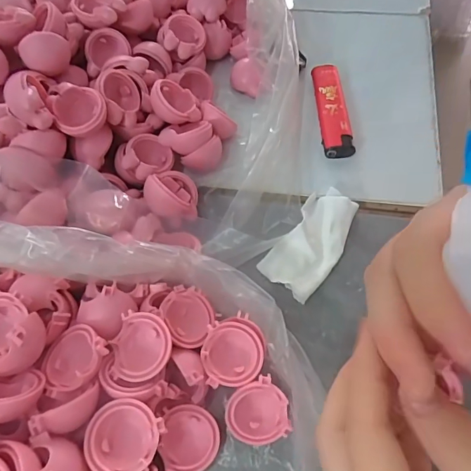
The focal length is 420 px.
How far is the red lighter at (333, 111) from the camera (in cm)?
28.7
